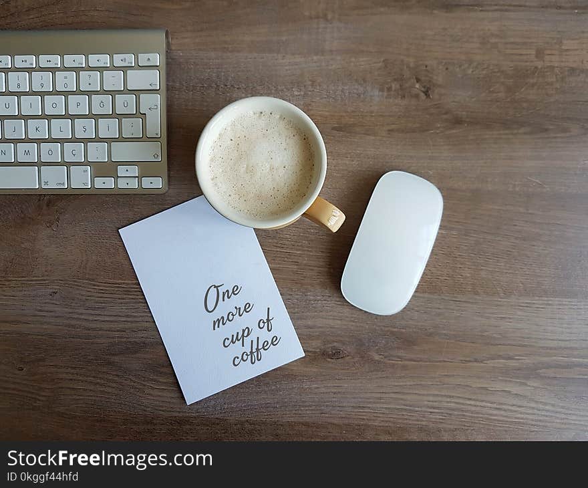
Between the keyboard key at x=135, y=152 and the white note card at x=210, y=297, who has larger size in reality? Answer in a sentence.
The white note card is the bigger object.
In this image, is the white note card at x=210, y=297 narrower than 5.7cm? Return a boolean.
False
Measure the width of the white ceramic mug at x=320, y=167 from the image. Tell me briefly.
Looks like 10cm.
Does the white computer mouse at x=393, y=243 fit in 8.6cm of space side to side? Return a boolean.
True
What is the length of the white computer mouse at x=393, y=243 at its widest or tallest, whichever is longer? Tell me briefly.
Roughly 11cm.
